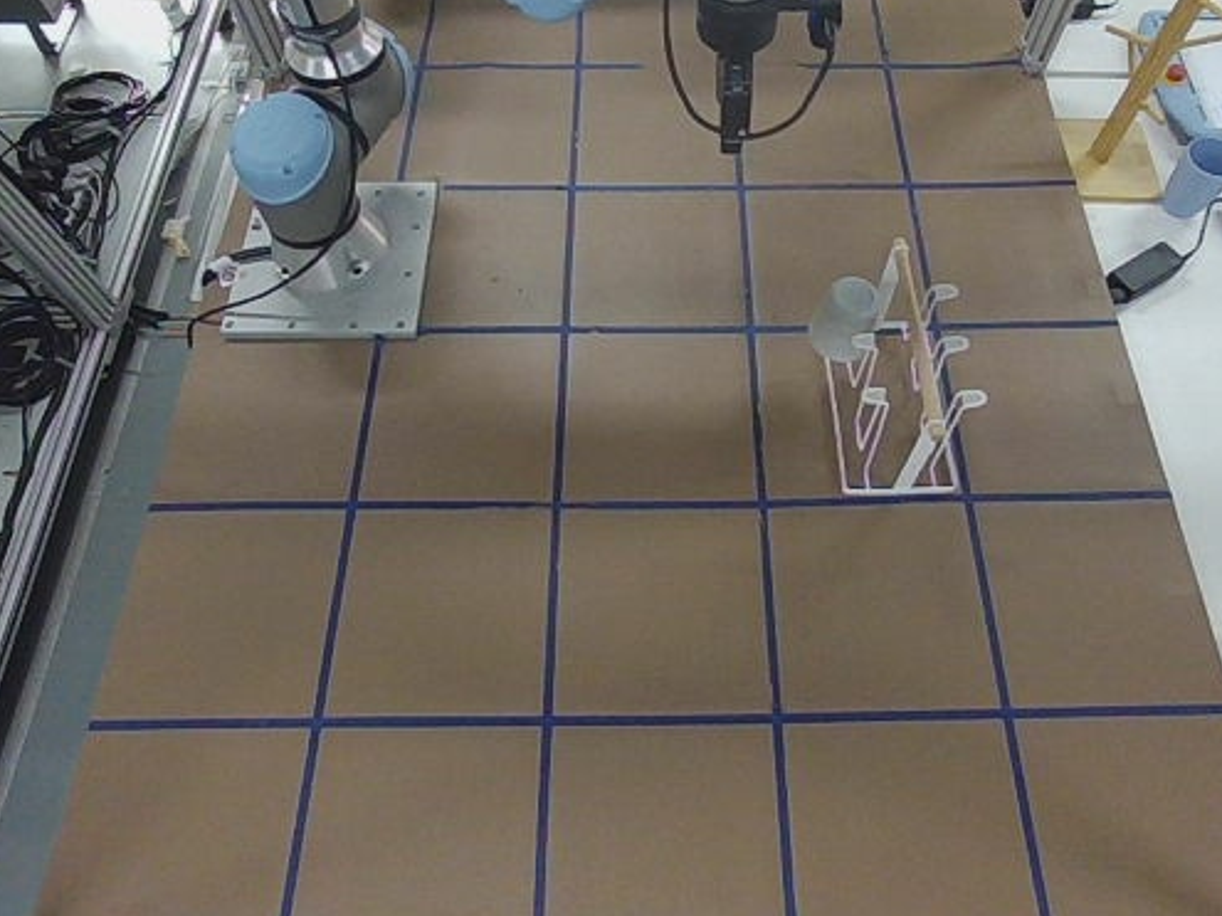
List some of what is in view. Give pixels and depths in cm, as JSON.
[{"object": "coiled black cable", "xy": [20, 354], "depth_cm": 198.1}, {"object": "black power adapter", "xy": [1161, 260], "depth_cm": 129.6}, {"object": "white wire cup rack", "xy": [894, 413], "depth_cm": 111.3}, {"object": "wooden mug tree stand", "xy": [1117, 156], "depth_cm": 140.0}]
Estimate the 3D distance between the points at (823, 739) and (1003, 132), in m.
0.906
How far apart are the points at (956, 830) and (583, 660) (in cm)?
40.5
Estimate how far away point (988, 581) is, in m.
1.011
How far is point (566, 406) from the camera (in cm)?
112.5
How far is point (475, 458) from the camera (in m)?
1.092
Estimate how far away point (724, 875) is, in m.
0.872
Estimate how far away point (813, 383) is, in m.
1.139
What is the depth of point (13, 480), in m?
1.776
